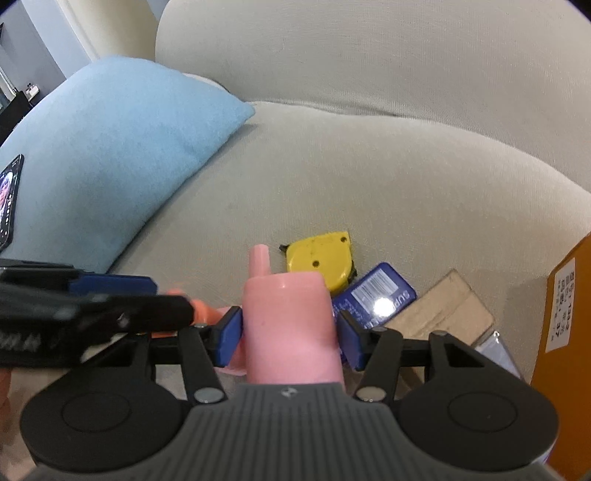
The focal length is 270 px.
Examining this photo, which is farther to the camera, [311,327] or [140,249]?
[140,249]

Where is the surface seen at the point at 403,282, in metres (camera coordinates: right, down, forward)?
(0.069, 0.021, 0.172)

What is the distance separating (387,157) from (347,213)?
0.272ft

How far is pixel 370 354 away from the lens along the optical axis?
8.9cm

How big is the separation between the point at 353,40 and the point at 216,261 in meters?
0.316

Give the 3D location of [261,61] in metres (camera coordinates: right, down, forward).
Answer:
(-0.058, -0.297, 0.358)

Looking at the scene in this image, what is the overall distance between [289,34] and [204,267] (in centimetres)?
34.0

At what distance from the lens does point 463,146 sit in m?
0.247

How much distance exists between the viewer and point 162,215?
11.67 inches

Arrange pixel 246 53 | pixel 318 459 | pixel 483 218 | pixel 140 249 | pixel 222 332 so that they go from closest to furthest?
1. pixel 318 459
2. pixel 222 332
3. pixel 483 218
4. pixel 140 249
5. pixel 246 53

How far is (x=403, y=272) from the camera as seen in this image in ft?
0.646

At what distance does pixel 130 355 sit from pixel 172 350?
0.050ft

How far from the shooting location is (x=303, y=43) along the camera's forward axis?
12.15 inches

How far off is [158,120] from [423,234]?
0.294 m

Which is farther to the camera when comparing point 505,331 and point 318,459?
point 505,331

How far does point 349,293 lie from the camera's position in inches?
7.00

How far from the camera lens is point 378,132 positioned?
28.4cm

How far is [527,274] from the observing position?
166 millimetres

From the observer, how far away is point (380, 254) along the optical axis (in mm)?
209

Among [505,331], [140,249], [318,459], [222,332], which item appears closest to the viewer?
[318,459]

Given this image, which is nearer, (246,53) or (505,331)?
(505,331)

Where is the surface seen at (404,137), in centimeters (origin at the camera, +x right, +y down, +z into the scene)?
(11.8, -12.4, 27.0)

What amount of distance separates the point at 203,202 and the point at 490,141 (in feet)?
1.105
